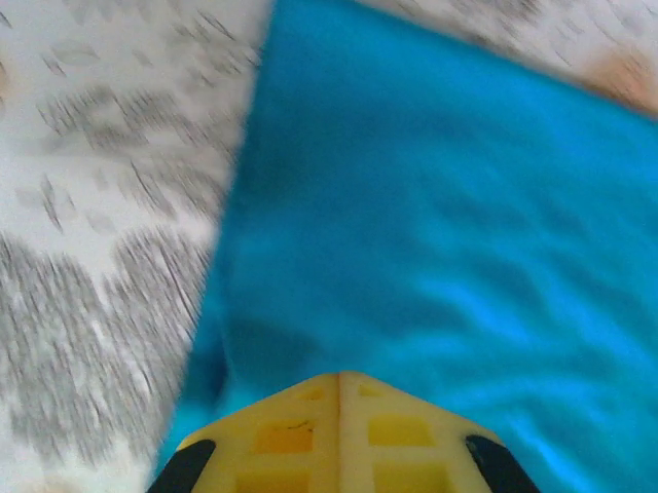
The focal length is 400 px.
- distance from camera to the spot at pixel column 399, row 198: 5.1 inches.
- distance from camera to the spot at pixel column 433, row 256: 5.4 inches.
- distance from camera to the spot at pixel column 61, row 439: 4.9 inches.
